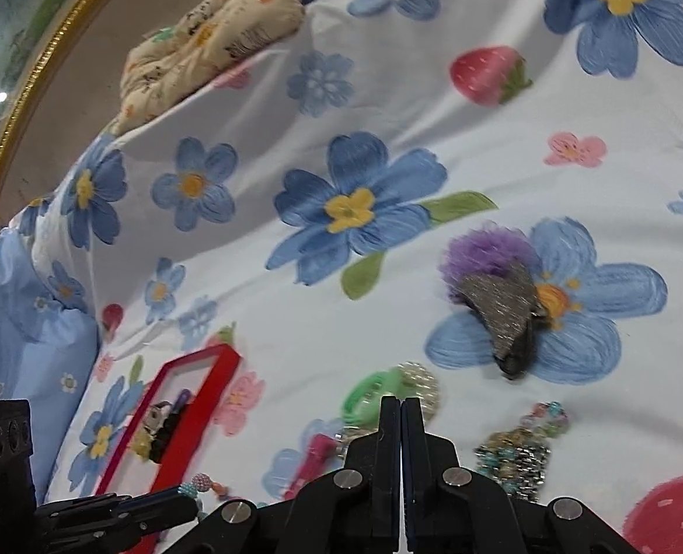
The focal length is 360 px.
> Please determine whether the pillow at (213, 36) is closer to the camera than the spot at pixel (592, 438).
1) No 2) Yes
1) No
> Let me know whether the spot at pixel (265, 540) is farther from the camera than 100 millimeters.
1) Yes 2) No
2) No
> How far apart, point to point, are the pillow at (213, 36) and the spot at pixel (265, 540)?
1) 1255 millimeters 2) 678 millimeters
2) 678 millimeters
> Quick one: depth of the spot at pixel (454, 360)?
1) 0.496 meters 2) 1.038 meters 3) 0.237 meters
3) 0.237 meters
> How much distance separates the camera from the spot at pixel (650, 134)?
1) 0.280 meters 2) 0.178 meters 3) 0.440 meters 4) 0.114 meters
1) 0.280 meters
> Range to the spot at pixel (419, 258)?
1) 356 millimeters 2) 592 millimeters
1) 356 millimeters
